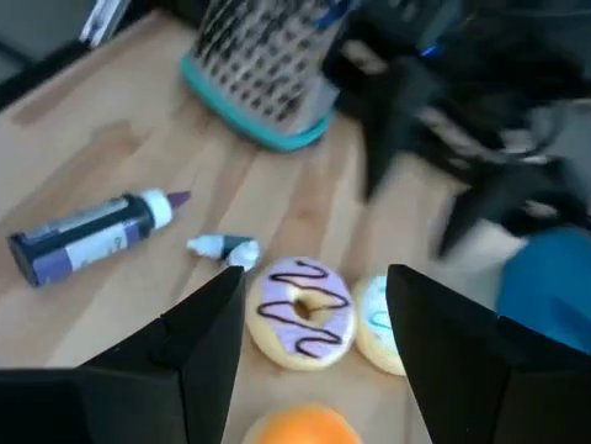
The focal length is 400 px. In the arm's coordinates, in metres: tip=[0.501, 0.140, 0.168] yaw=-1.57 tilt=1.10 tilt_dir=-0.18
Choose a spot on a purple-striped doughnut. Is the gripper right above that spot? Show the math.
Purple-striped doughnut: at (302, 312)
Where the gripper would land: (204, 432)
Offset right in the image: about 0.056 m
Offset up in the image: about 0.079 m
Image right, in the arm's axes = (cos(yaw), sin(yaw)) = (cos(-1.57), sin(-1.57)) = (0.001, -1.000)
Image up, in the arm's axes = (-sin(yaw), cos(yaw)) = (1.000, 0.001)
Move = offset right * image right + offset up * image up = 0.056 * (0.001, -1.000) + 0.079 * (1.000, 0.001) = (0.079, -0.056) m
Target = tip + move = (0.501, 0.140) + (0.079, -0.056) = (0.580, 0.084) m
Length of the move = sqrt(0.079^2 + (-0.056)^2) = 0.097 m
Lined up (within 0.02 m)? 0.097 >= 0.02, so no
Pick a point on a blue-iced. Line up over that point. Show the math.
Blue-iced: at (376, 323)
Where the gripper would land: (204, 432)
Offset right in the image: about 0.111 m
Offset up in the image: about 0.076 m
Image right, in the arm's axes = (cos(yaw), sin(yaw)) = (cos(-1.57), sin(-1.57)) = (0.001, -1.000)
Image up, in the arm's axes = (-sin(yaw), cos(yaw)) = (1.000, 0.001)
Move = offset right * image right + offset up * image up = 0.111 * (0.001, -1.000) + 0.076 * (1.000, 0.001) = (0.076, -0.111) m
Target = tip + move = (0.501, 0.140) + (0.076, -0.111) = (0.577, 0.029) m
Length of the move = sqrt(0.076^2 + (-0.111)^2) = 0.135 m
Already lined up (within 0.02 m)? 0.135 >= 0.02, so no
